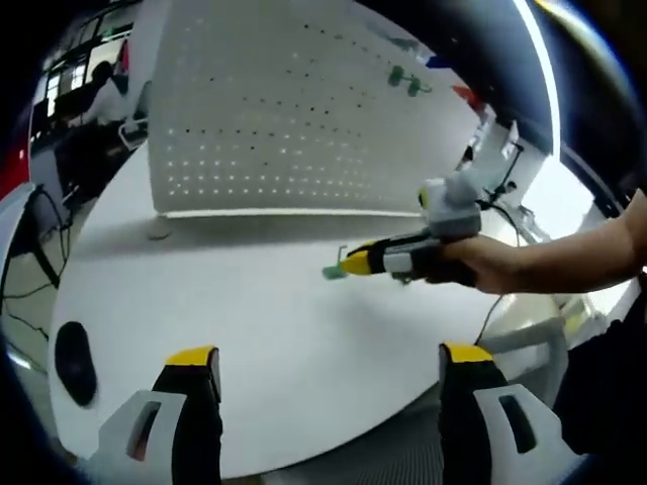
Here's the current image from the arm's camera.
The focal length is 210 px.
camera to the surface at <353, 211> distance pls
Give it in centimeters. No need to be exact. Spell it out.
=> Forty-nine centimetres
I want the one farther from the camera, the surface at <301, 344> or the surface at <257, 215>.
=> The surface at <257, 215>
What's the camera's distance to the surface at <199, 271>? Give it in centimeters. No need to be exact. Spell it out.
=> Twenty-six centimetres
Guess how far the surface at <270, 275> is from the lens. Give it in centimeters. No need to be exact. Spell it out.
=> Twenty-nine centimetres
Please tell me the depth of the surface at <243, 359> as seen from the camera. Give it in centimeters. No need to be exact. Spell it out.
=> Twenty centimetres
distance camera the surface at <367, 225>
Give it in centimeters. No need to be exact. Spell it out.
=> Forty-seven centimetres
